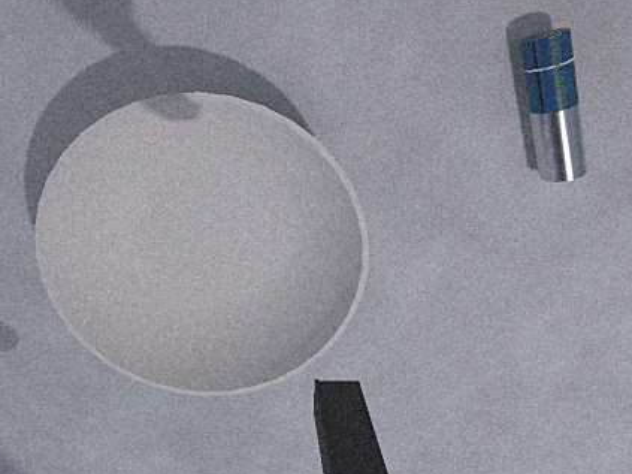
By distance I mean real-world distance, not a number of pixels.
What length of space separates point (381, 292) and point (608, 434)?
0.187 m

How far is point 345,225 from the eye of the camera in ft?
0.772

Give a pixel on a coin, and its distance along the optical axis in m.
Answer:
[2,337], 0.277 m

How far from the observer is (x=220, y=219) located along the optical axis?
256 millimetres

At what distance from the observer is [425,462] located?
13.51 inches

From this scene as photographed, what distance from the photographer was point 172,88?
0.754 feet

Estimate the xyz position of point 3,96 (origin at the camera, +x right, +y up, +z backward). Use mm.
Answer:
(-160, 72, -223)

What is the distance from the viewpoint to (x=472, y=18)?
23.0 centimetres

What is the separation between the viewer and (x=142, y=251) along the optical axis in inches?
10.21

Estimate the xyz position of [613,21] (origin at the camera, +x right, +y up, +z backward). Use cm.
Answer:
(14.0, 10.3, -23.7)

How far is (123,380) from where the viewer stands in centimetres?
29.9

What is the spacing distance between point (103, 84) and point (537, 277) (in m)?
0.261

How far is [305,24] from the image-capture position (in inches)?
8.82

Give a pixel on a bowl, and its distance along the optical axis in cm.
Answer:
[202, 244], 26.1 cm

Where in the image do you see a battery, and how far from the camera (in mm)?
(553, 105), 231 mm

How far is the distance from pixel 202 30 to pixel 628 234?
25.4 centimetres
